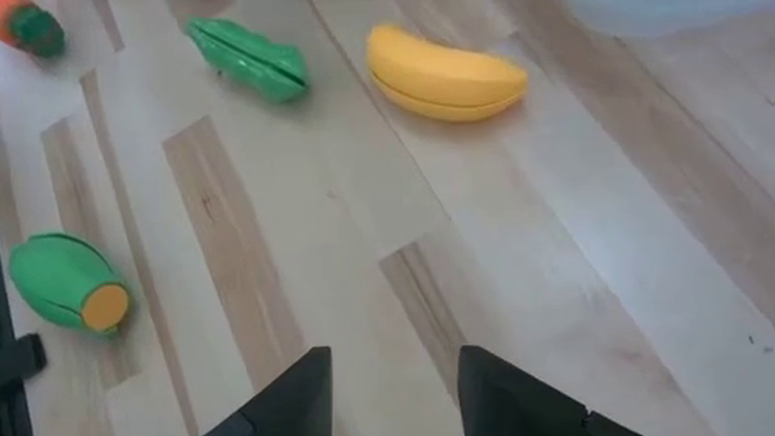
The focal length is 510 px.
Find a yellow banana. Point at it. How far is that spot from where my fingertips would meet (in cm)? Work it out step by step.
Where the fingertips would meet: pixel (398, 365), depth ≈ 10.9 cm
Yellow banana: pixel (457, 85), depth ≈ 25.6 cm
Forward = object depth − fingertip depth = 25.6 − 10.9 = 14.7 cm
Right of the fingertips ≈ 4.4 cm
Down from the fingertips ≈ -11.5 cm
Distance = √(forward² + right² + down²) = √(14.7² + 4.4² + (-11.5)²) = 19.2 cm
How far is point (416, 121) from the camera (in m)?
0.289
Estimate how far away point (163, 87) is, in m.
0.356
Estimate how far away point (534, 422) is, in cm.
7.1
